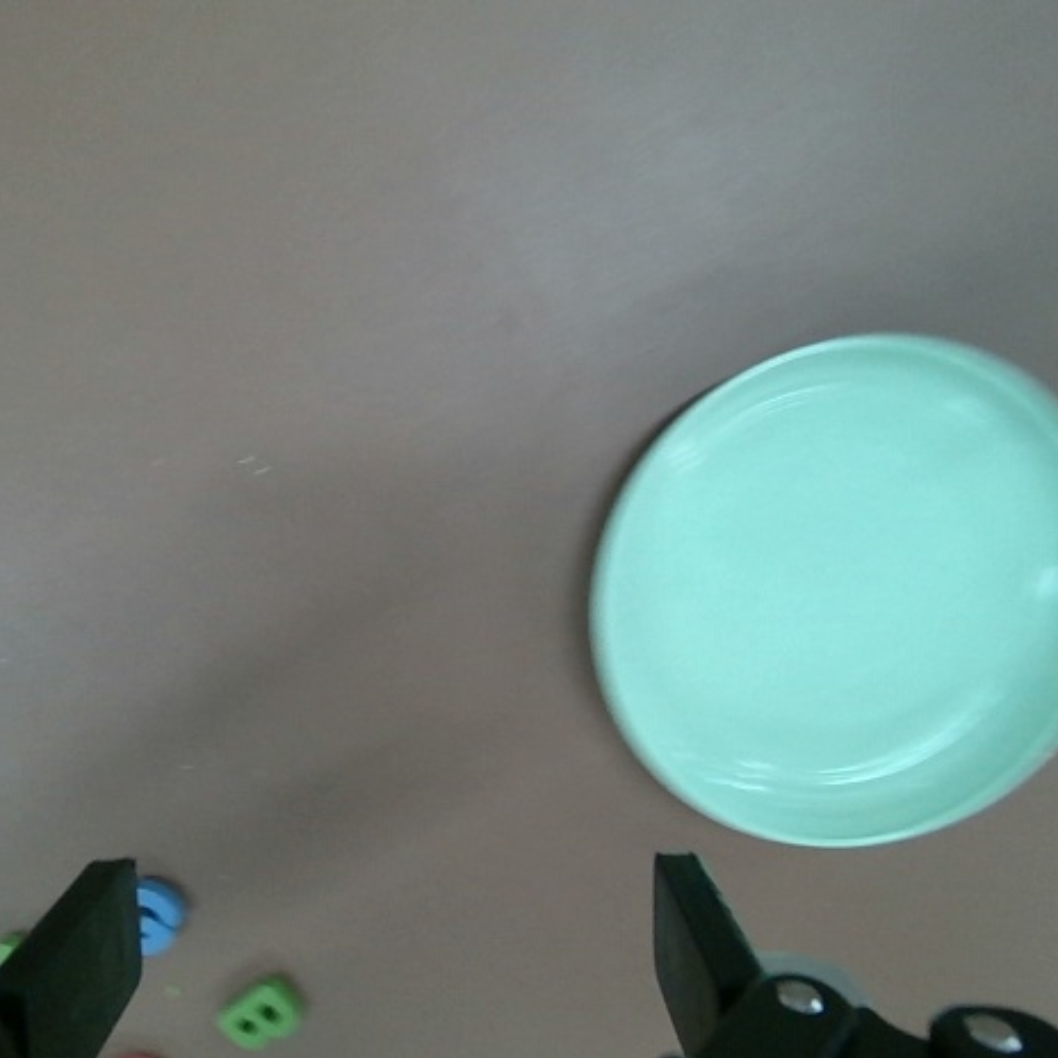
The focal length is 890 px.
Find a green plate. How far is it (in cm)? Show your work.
Pixel: (858, 593)
Opposite edges: (859, 336), (859, 844)
Span in the image = 844 − 336 = 508 px
True span ≈ 19.9 cm
Depth = focal length × true span / span in the image = 890 × 19.9 / 508 = 34.9 cm
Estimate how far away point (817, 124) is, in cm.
32.7
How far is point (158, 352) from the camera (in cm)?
34.2
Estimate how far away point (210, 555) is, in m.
0.356
